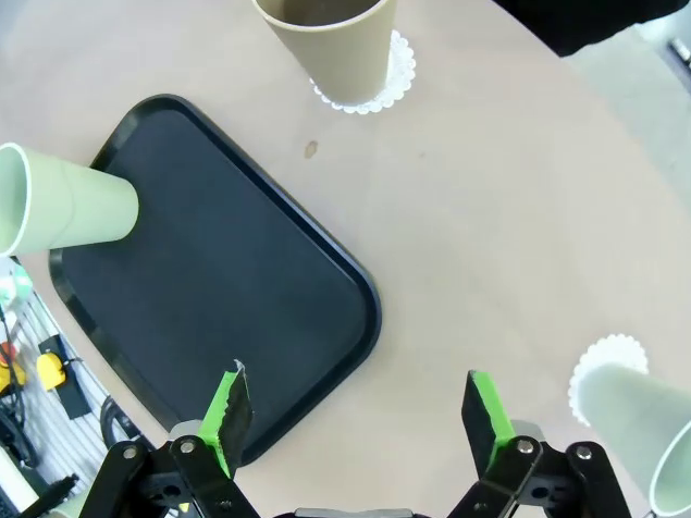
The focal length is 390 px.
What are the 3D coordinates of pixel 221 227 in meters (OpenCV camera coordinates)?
(-0.115, -0.029, 0.353)

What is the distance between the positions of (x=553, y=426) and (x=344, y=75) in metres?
0.36

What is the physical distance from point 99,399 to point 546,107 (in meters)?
0.76

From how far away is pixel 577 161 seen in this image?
31.4 centimetres

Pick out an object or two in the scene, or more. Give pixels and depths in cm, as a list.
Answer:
- tray [237,292]: 35.4 cm

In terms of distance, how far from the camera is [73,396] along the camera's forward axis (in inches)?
21.49

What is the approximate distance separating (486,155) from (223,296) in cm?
27.2

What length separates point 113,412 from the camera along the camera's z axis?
0.54m

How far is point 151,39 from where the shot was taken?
35.8cm

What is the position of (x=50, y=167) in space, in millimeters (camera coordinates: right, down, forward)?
(-221, -71, 232)

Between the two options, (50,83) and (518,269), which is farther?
(50,83)

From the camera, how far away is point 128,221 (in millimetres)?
353

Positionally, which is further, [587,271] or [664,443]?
[587,271]

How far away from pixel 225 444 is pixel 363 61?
0.23 m

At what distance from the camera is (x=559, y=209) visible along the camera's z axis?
0.32 meters

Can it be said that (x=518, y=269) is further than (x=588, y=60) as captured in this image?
No

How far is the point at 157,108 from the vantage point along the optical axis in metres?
0.35

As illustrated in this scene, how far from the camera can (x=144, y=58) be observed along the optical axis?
14.17 inches
